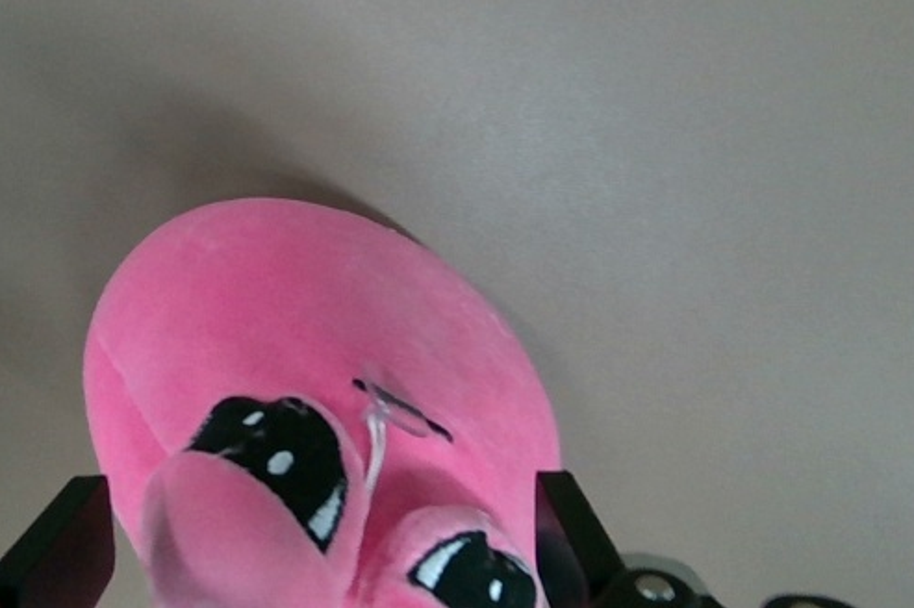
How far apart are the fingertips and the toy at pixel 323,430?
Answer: Roughly 13 mm
